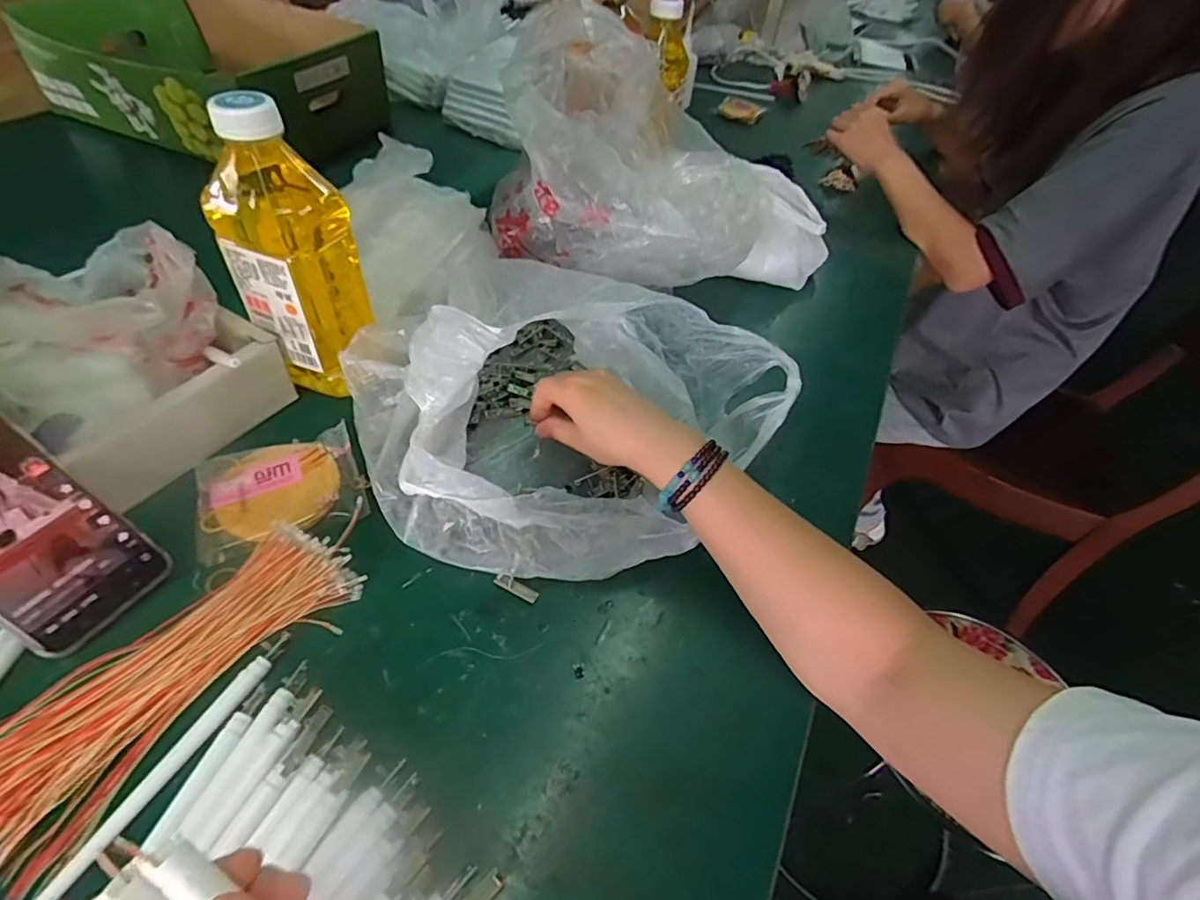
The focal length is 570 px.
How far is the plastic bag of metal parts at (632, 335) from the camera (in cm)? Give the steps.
Endpoints: (349, 391), (800, 391)
Real size ≈ 36.2 cm
Size in the image = 800 − 349 = 451 px
Distance = focal length × real size / size in the image = 570 × 36.2 / 451 = 45.8 cm
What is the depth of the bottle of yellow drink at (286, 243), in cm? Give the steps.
Endpoints: (213, 95), (346, 396)
Real size ≈ 25.2 cm
Size in the image = √((346 − 213)² + (396 − 95)²) = 329 px
Distance = focal length × real size / size in the image = 570 × 25.2 / 329 = 43.7 cm
